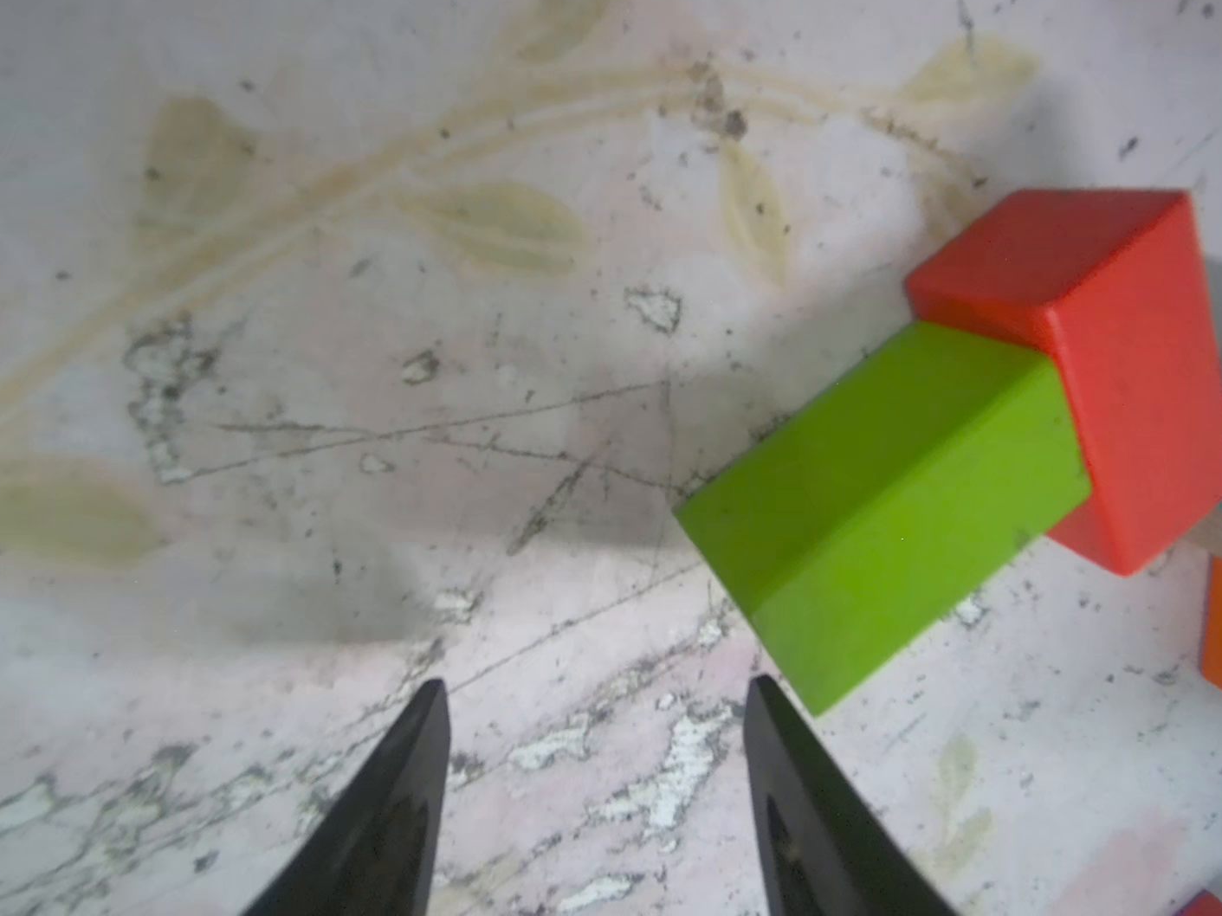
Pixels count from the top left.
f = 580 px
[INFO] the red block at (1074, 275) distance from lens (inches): 3.4
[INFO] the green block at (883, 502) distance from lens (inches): 3.5
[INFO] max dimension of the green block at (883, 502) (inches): 2.3
